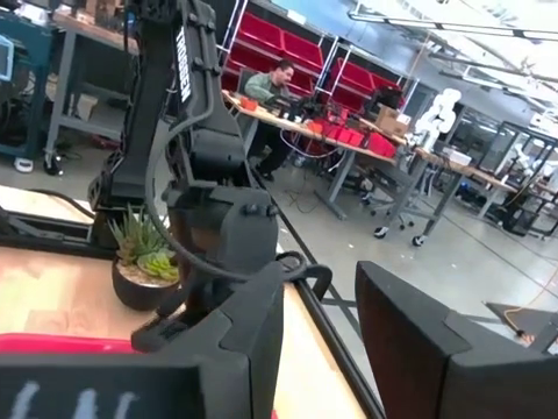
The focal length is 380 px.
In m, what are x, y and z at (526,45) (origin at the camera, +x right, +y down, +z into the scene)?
(3.317, -2.195, 4.991)

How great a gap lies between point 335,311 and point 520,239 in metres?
4.725

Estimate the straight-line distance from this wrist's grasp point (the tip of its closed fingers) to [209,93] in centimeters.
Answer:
32.2

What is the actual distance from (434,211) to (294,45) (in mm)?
2706

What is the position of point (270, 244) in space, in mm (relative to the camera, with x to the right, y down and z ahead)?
(-8, 31, 335)

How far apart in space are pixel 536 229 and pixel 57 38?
252.80 inches

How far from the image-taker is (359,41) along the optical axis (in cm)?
523.4

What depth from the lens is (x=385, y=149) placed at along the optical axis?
3873mm

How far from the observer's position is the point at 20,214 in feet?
1.943

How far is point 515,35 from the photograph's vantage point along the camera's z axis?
15.447 feet

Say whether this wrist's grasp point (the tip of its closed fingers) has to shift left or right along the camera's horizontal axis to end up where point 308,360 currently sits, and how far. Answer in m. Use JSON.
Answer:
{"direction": "right", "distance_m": 0.034}

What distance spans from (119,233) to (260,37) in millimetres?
4449

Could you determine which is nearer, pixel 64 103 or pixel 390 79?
pixel 64 103

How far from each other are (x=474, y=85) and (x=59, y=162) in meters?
5.446

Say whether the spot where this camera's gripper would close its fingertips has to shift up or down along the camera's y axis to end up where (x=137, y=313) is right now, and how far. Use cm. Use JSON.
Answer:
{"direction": "down", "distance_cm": 12.7}

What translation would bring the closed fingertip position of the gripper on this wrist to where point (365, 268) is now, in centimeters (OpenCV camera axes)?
(1.1, -0.4, -1.0)

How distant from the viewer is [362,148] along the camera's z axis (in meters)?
3.762

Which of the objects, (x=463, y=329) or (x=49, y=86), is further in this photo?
(x=49, y=86)

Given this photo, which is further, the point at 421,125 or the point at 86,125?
the point at 421,125

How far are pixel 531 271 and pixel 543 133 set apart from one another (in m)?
2.007

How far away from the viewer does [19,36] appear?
207.5cm

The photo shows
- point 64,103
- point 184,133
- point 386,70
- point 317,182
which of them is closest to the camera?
point 184,133

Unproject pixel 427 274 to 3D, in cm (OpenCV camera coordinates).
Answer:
(138.6, 60.3, 349.7)

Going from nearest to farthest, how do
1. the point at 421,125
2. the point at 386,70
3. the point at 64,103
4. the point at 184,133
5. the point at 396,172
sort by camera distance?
1. the point at 184,133
2. the point at 64,103
3. the point at 421,125
4. the point at 396,172
5. the point at 386,70

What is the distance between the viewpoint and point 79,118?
2.583m

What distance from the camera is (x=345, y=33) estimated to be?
5.130 metres

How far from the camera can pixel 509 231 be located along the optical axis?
5.859 m
